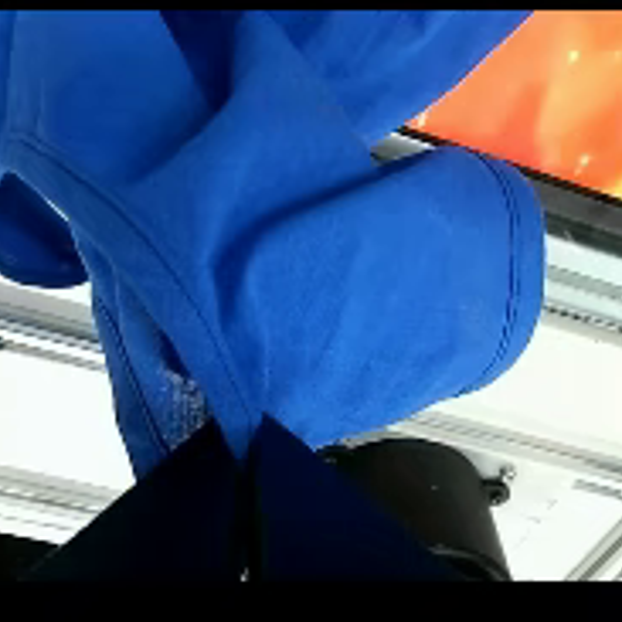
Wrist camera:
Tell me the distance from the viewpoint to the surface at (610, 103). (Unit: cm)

34.4

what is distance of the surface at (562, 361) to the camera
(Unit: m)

0.430

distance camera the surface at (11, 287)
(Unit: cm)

38.6

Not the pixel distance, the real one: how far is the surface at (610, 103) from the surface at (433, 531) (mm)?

213

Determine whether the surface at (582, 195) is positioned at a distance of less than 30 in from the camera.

yes

